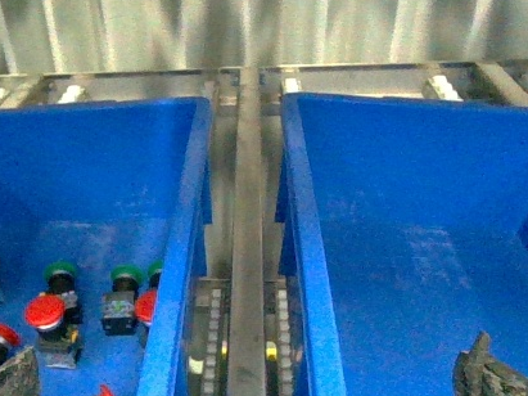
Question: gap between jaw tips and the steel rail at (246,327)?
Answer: About 42.1 centimeters.

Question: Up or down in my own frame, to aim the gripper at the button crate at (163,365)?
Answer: Down.

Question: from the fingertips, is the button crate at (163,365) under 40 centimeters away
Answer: yep

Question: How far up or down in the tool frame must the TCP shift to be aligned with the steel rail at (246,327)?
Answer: Down: 25.2 centimeters.

